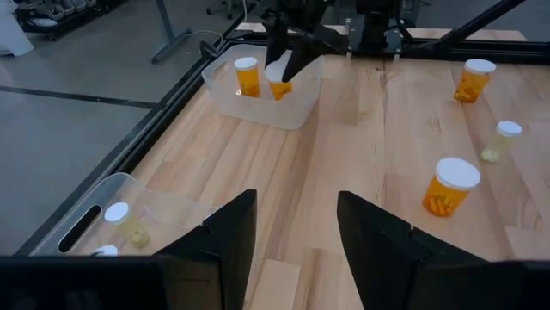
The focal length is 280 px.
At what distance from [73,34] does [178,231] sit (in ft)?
13.540

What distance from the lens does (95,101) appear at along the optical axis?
225.2 cm

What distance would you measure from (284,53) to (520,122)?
1.382 ft

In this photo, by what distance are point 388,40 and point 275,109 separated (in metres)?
0.378

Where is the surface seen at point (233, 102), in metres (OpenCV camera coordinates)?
(-0.078, -0.099, 0.498)

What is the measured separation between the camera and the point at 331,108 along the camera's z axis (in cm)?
53.0

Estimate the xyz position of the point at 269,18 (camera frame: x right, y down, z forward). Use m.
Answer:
(-0.012, -0.227, 0.452)

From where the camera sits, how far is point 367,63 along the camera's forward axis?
64.2 cm

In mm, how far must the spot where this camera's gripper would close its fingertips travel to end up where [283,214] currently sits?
268

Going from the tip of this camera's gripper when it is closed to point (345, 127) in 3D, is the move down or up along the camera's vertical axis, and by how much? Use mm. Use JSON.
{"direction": "up", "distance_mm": 71}

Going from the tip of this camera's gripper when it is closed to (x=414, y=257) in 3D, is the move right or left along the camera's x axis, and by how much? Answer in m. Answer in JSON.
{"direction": "right", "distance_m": 0.020}

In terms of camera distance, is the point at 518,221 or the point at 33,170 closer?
the point at 518,221

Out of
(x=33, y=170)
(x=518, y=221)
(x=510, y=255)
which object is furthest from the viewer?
(x=33, y=170)

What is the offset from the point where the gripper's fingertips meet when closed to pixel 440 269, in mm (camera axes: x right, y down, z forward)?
(20, 2, -59)

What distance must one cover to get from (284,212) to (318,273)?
91 millimetres

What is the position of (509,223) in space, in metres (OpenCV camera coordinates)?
(0.289, 0.082, 0.343)

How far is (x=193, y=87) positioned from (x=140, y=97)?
6.301 feet

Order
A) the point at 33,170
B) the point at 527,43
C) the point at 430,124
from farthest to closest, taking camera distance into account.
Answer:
the point at 33,170, the point at 527,43, the point at 430,124

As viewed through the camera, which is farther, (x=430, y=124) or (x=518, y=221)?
(x=430, y=124)

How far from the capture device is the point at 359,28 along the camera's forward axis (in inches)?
26.96

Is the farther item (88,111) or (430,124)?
(88,111)

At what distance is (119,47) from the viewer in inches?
116.52

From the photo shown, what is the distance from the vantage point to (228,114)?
1.728 ft

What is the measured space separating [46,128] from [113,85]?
62.4 cm

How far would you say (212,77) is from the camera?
523 millimetres

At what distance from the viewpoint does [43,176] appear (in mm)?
1673

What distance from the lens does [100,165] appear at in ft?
5.596
